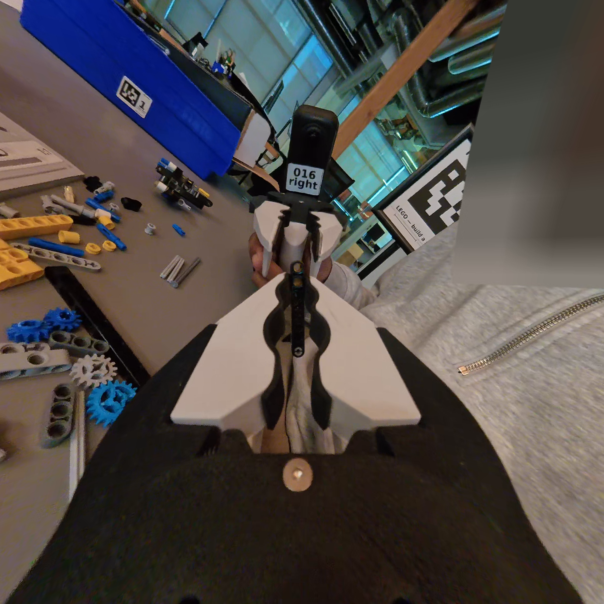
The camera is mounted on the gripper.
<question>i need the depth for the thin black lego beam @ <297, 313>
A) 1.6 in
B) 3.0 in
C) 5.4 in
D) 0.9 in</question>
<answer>C</answer>
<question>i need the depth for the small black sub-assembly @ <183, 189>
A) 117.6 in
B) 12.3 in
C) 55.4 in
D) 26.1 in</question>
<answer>B</answer>
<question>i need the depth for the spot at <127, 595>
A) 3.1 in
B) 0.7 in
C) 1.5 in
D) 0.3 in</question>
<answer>C</answer>
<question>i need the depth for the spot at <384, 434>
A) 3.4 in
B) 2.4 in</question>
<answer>B</answer>
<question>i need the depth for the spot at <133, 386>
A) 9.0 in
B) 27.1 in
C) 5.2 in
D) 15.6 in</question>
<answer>C</answer>
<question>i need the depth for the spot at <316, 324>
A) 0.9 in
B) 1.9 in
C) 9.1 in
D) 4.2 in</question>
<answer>D</answer>
